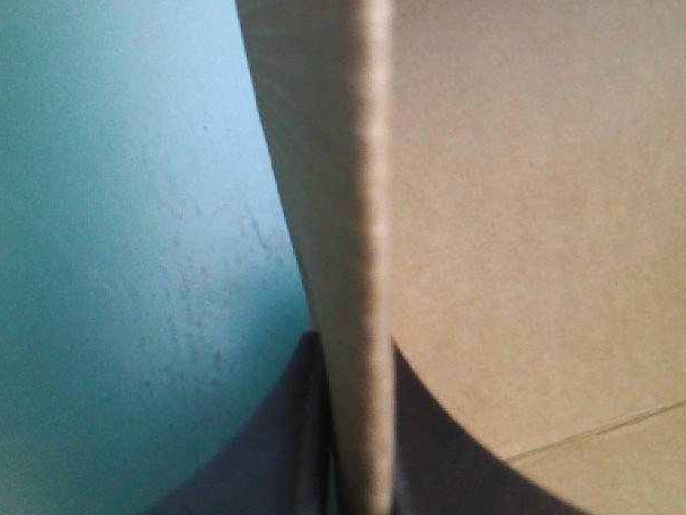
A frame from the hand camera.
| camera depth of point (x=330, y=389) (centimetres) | 9.6 |
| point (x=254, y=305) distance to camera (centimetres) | 33.8 |
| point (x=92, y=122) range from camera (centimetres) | 34.7 |
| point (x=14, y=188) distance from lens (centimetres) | 33.0 |
